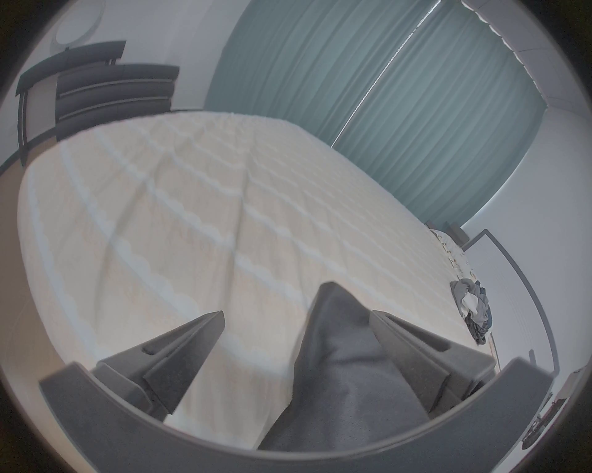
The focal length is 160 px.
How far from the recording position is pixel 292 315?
0.485ft

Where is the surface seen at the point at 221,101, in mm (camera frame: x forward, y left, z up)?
(1413, 855, 1574)

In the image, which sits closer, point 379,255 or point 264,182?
point 264,182

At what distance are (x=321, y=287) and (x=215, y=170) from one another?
234mm

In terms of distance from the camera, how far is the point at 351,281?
0.225 m

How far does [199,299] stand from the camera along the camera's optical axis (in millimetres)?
114

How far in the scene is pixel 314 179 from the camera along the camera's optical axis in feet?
1.370

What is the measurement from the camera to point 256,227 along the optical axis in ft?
0.650

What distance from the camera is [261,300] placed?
0.143 metres

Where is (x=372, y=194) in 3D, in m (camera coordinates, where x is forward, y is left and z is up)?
(0.719, -0.377, 0.206)

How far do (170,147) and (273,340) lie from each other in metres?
0.316

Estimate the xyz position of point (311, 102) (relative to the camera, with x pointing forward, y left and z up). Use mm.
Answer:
(1230, -150, 1264)

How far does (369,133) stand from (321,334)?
1.648 m

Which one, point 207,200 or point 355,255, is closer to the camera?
point 207,200

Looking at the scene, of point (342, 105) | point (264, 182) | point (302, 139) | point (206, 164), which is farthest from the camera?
point (342, 105)

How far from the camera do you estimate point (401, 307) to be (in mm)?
249

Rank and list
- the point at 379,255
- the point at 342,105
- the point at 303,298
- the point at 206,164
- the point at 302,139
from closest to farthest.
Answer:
the point at 303,298
the point at 206,164
the point at 379,255
the point at 302,139
the point at 342,105

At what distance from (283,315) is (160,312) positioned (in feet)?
0.348

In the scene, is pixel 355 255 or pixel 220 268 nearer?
pixel 220 268

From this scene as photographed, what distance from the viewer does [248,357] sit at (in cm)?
10.5

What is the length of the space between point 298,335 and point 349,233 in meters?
0.233

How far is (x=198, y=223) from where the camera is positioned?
0.514 ft

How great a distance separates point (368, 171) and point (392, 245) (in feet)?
4.247
